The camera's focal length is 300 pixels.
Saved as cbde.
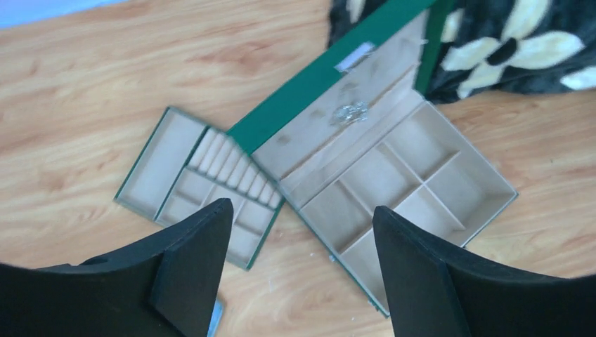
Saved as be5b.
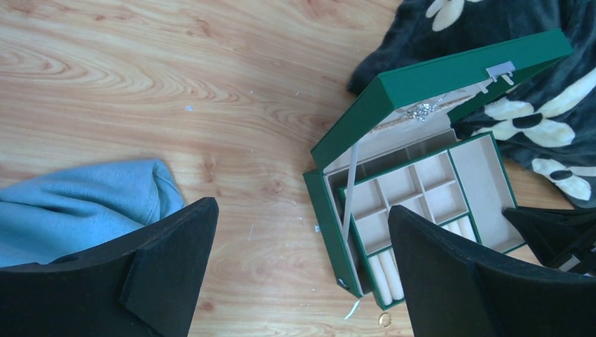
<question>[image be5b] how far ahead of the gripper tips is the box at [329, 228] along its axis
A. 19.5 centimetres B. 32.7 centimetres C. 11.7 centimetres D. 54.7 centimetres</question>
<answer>C.</answer>
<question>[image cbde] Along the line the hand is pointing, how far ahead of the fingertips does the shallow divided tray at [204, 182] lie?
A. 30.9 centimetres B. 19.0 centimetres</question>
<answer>B.</answer>
